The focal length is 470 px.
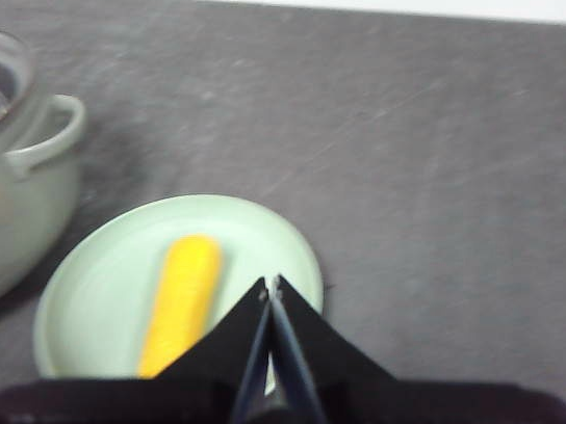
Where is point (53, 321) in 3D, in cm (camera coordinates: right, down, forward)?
(-16.2, 7.8, 33.2)

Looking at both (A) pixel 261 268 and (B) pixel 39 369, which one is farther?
(A) pixel 261 268

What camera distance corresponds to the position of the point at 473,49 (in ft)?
2.133

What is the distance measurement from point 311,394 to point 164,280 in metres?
0.272

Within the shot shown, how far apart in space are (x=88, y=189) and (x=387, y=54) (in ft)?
1.405

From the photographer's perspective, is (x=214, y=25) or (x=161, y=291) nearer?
(x=161, y=291)

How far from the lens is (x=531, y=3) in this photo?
697mm

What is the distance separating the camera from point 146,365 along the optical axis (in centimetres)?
29.5

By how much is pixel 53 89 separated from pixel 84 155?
0.150 m

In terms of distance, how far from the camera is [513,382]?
326 mm

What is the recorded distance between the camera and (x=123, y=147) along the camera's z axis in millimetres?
504

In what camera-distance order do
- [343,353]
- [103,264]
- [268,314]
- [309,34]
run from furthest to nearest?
[309,34], [103,264], [268,314], [343,353]

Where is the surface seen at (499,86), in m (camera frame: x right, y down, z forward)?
(0.267, -0.155, 0.583)

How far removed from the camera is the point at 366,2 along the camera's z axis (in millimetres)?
739

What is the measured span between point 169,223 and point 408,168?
24.3cm

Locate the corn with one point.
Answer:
[182,298]

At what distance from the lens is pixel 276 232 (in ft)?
1.292

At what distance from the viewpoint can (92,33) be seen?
691mm
